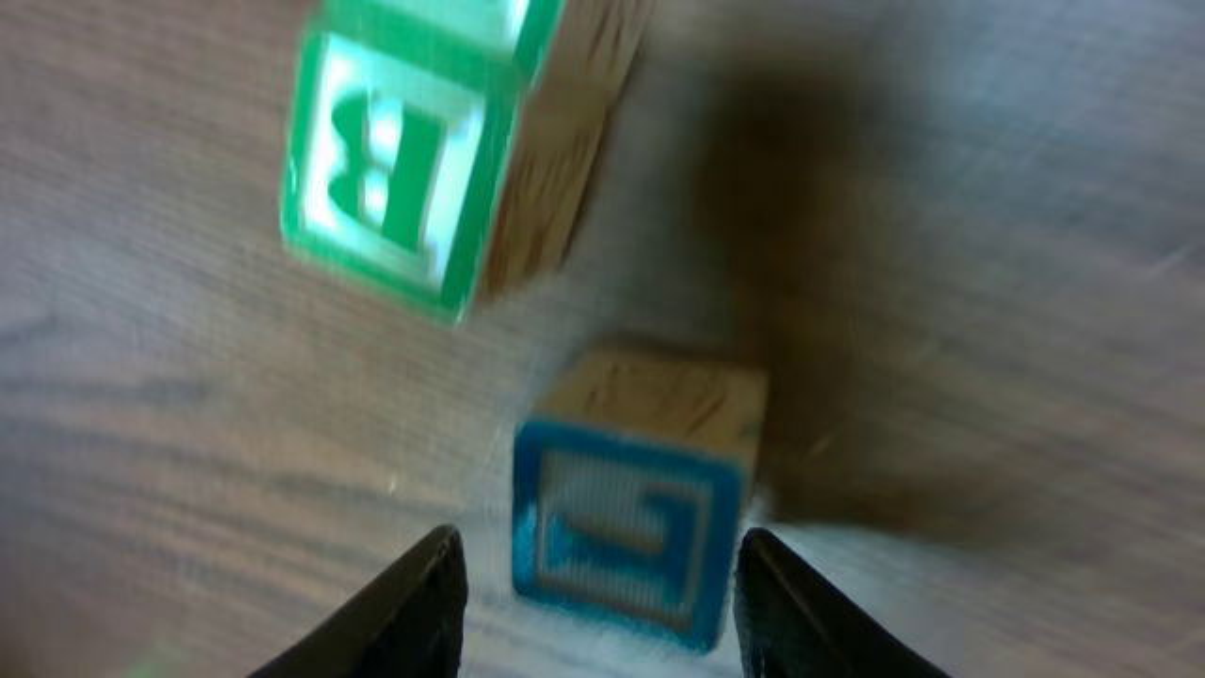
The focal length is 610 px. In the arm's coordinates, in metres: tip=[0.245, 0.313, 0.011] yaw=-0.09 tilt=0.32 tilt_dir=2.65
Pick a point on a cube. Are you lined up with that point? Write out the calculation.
Cube: at (637, 439)
Spot straight below the gripper: (595, 560)
Gap right in the picture ≈ 0.009 m
Gap up in the picture ≈ 0.028 m
Picture right, in the arm's axes = (cos(yaw), sin(yaw)) = (cos(-0.09), sin(-0.09)) = (0.996, -0.090)
Picture up, in the arm's axes = (-sin(yaw), cos(yaw)) = (0.090, 0.996)
Move = gap right * picture right + gap up * picture up = 0.009 * (0.996, -0.090) + 0.028 * (0.090, 0.996) = (0.011, 0.027) m
Goal = tip + move = (0.245, 0.313) + (0.011, 0.027) = (0.256, 0.340) m
Length of the move = sqrt(0.011^2 + 0.027^2) = 0.029 m
Lined up (within 0.02 m)? 0.029 >= 0.02, so no
